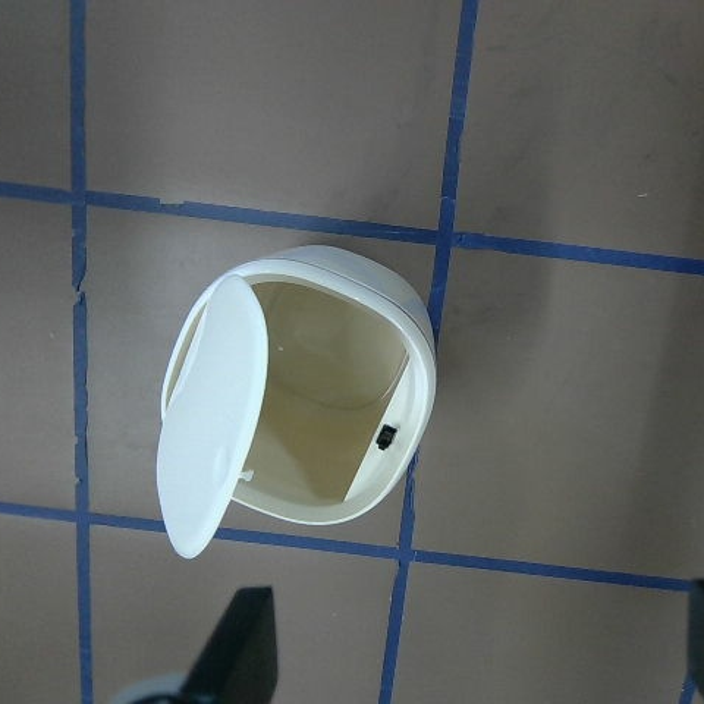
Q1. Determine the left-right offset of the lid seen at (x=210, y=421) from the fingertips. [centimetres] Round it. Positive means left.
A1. 10

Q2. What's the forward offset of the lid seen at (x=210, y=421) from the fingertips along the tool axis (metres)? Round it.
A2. 0.13

